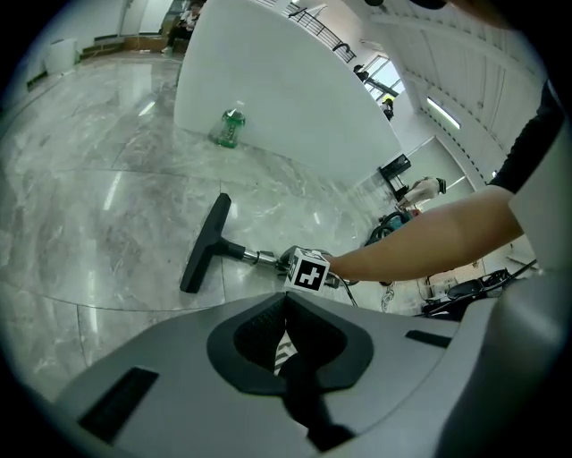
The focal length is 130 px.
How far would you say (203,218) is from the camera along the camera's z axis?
1.194 feet

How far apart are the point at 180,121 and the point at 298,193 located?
2.165ft

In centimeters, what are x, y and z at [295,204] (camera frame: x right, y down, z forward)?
(4.7, -10.6, 63.1)

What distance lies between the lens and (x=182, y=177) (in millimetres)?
375

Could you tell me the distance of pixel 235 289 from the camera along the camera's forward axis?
0.336 metres

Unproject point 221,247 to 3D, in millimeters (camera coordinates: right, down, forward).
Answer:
(-160, 51, 317)

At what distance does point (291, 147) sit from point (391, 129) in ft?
2.293

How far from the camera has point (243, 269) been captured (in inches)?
14.65

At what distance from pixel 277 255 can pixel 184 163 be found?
47.6 centimetres

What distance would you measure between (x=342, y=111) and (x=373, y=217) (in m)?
1.067

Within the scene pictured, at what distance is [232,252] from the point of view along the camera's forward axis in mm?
343

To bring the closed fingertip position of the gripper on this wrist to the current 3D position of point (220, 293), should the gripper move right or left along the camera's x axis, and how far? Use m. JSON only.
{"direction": "left", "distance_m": 0.175}

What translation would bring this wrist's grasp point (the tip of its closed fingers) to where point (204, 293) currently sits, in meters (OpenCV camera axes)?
(-0.209, 0.112, 0.176)

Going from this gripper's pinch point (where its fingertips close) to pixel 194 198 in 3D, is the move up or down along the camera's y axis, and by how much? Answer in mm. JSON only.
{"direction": "up", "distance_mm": 143}

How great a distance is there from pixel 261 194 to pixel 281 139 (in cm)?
36.4

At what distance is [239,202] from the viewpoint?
46.2 centimetres

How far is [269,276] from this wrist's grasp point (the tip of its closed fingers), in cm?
32.3

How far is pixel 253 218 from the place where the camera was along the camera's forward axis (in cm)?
46.6

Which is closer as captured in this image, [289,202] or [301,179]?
[289,202]

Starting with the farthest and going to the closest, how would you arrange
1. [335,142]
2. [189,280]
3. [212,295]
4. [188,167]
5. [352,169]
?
[352,169]
[335,142]
[188,167]
[212,295]
[189,280]

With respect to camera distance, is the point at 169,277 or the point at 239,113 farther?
the point at 239,113

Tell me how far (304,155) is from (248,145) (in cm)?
34.0

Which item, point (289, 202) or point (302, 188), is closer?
point (289, 202)

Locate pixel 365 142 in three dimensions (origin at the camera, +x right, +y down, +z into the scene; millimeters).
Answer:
(529, -561, 740)

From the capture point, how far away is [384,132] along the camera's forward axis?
67.1 cm

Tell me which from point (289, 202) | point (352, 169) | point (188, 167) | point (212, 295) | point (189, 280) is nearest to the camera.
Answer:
point (189, 280)

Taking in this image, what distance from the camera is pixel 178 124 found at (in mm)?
421
